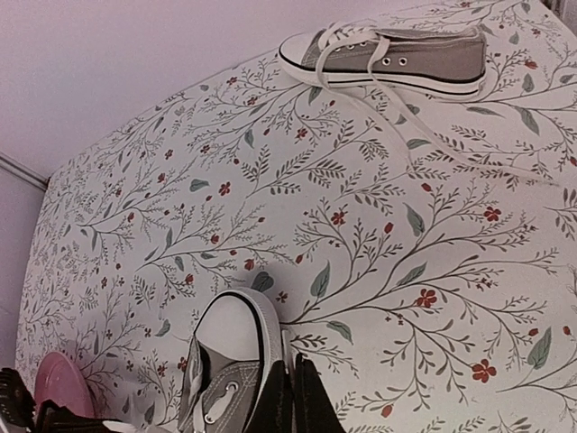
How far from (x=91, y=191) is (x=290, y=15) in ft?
1.518

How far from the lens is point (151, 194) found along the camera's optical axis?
0.406 m

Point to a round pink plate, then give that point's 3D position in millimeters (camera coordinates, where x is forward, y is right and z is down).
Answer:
(59,383), at (343, -369, 271)

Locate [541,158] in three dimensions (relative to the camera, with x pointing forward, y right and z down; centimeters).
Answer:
(21.2, 23.0, -5.1)

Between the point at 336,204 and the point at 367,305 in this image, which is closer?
the point at 367,305

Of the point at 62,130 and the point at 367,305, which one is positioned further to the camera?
the point at 62,130

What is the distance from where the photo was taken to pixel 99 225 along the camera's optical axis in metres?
0.442

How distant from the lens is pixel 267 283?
28.0 centimetres

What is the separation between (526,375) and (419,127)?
0.789 feet

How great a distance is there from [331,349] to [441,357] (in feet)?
0.291

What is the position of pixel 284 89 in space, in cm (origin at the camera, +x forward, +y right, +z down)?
(37.6, -0.7, -16.1)

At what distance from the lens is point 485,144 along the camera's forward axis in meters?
0.242

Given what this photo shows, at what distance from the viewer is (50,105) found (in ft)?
1.515

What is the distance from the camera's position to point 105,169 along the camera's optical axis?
0.505m

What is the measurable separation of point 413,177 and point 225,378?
231 millimetres

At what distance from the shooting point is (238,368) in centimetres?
21.1

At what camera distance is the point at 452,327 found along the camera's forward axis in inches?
7.93

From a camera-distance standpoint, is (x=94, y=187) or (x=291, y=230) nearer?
(x=291, y=230)
